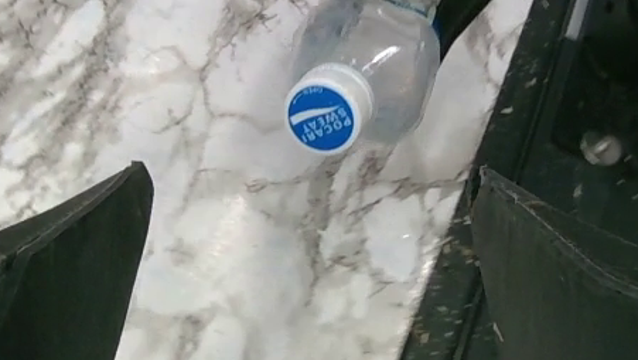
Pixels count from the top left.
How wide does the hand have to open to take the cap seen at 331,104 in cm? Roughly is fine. 3cm
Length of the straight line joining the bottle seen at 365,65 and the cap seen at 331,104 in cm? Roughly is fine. 3cm
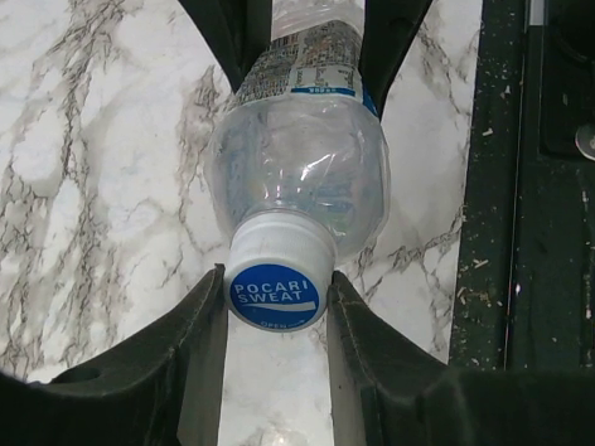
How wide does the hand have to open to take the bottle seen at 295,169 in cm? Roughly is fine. 6cm
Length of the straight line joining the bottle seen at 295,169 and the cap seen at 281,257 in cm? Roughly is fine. 3cm
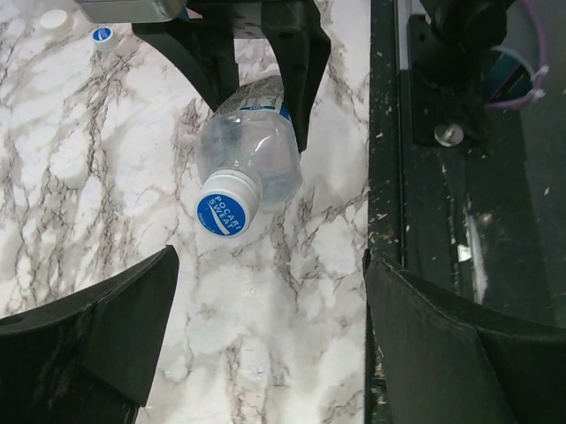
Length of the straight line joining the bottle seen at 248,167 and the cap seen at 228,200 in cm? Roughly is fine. 3cm
